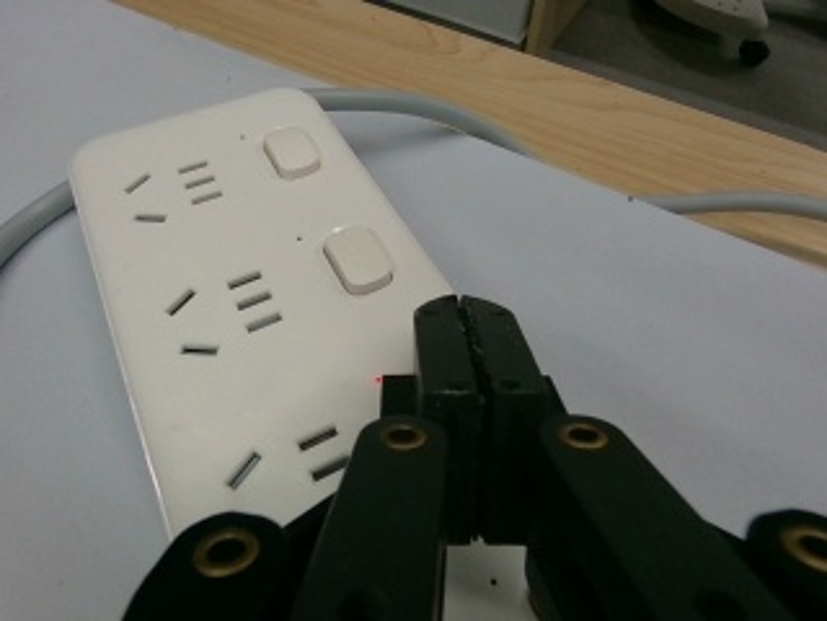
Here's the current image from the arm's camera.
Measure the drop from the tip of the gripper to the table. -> 0.033m.
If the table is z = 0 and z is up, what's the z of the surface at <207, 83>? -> 0.000m.
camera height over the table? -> 0.127m.
